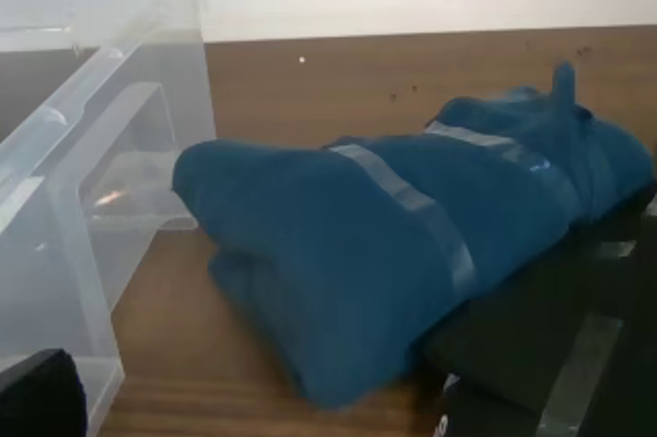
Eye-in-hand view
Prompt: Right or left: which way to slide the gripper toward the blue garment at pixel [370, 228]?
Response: left

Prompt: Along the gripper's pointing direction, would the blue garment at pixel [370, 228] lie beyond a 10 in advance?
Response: no

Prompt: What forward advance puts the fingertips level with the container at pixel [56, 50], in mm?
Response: 303

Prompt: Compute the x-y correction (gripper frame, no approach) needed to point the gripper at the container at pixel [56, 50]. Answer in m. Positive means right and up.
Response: -0.203, -0.042

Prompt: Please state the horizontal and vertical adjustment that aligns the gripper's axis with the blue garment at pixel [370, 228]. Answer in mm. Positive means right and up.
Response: -12, -70

